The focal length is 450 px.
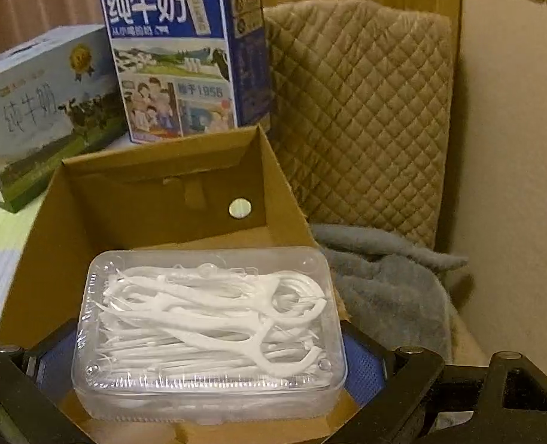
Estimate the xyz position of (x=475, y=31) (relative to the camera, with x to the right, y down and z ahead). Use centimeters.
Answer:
(39.3, -35.3, 73.4)

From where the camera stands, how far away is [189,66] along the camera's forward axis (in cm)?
58.0

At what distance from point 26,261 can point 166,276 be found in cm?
23.1

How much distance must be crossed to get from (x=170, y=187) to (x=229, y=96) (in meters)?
0.184

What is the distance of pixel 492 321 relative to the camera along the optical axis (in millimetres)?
852

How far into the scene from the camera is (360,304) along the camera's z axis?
2.351ft

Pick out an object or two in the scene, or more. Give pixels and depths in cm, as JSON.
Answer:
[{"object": "quilted chair", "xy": [360, 116], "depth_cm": 75.3}, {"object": "grey cloth", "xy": [383, 277], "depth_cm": 77.0}, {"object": "cardboard box", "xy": [163, 188], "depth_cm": 46.0}]

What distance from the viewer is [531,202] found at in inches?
27.28

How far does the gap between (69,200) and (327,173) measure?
0.479m

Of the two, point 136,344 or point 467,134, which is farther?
point 467,134

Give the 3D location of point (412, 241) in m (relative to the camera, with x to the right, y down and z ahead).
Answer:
(0.286, 0.040, 0.894)

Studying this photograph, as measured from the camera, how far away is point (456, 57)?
81.3 cm

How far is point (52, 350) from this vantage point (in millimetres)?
98

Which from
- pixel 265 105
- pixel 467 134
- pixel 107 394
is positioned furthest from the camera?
pixel 467 134

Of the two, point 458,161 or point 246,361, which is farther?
point 458,161

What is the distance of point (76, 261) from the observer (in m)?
0.423

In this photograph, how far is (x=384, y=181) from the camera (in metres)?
0.820

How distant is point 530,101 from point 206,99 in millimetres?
528
